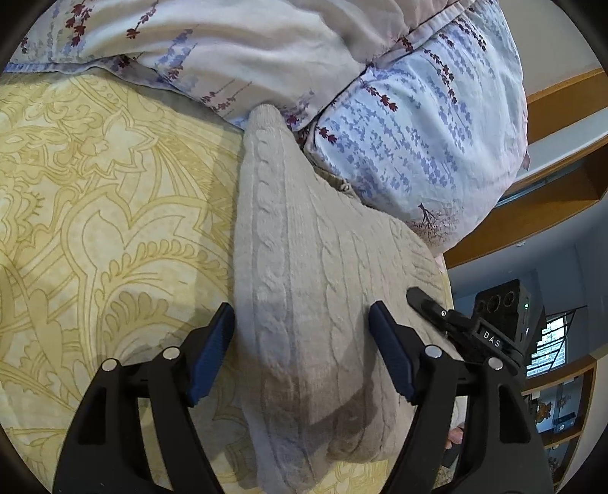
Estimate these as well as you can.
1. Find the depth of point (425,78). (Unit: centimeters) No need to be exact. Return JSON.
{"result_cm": 16}
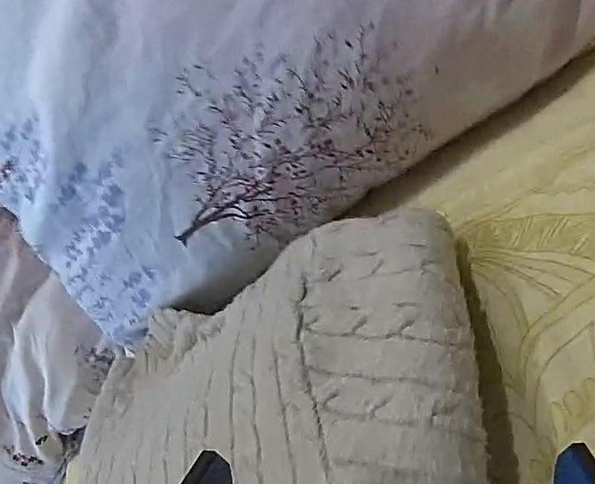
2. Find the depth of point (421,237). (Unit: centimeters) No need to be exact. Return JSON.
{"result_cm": 17}
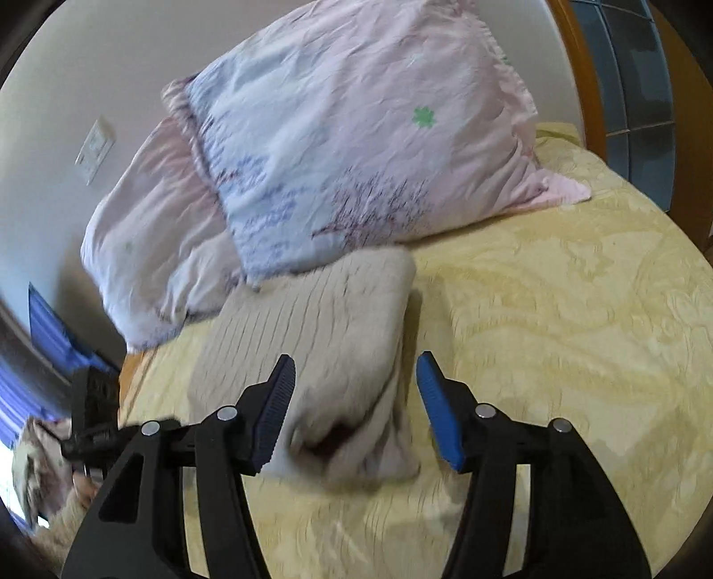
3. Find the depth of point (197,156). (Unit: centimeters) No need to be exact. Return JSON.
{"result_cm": 33}
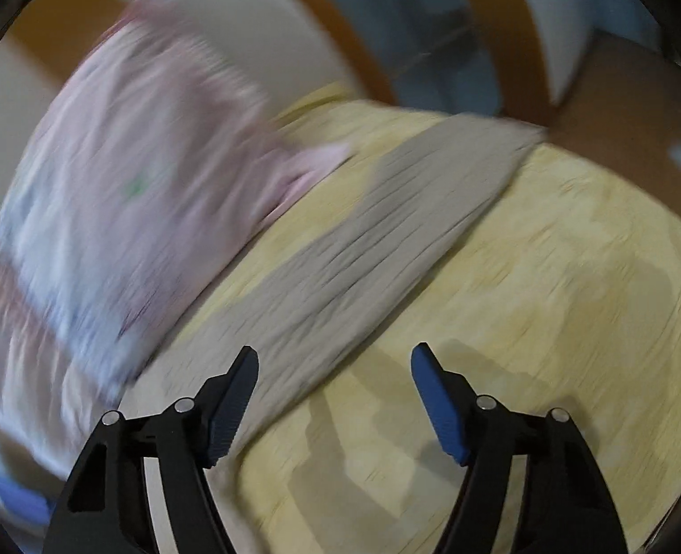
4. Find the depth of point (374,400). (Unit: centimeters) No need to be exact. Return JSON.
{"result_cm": 13}
